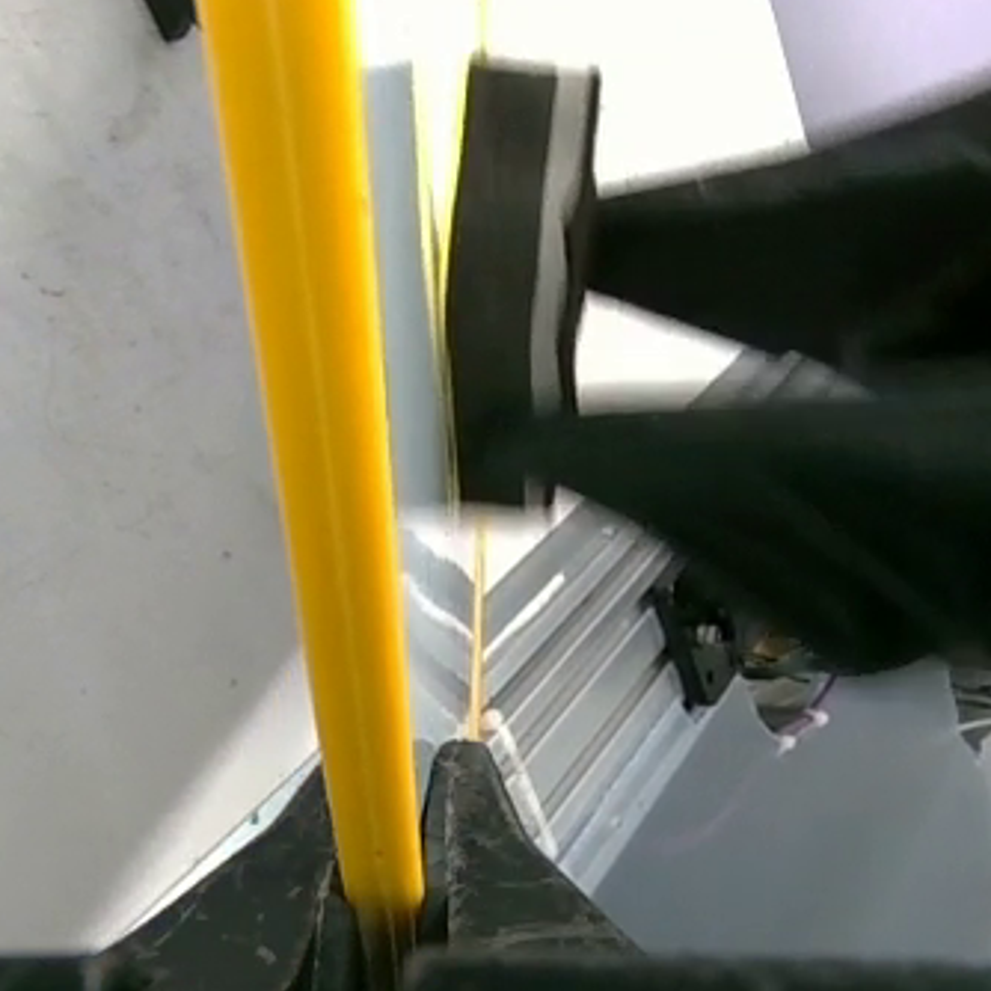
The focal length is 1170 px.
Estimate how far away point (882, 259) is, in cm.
18.1
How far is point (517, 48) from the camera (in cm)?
47.5
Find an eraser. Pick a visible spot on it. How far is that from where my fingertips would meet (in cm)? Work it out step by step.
Where the fingertips would meet: pixel (416, 766), depth ≈ 14.9 cm
Eraser: pixel (520, 238), depth ≈ 14.9 cm
Forward = object depth - fingertip depth = 14.9 - 14.9 = 0.0 cm
Right of the fingertips ≈ 1.3 cm
Down from the fingertips ≈ -6.7 cm
Distance = sqrt(forward^2 + right^2 + down^2) = sqrt(0.0^2 + 1.3^2 + (-6.7)^2) = 6.8 cm
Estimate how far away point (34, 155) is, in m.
0.302
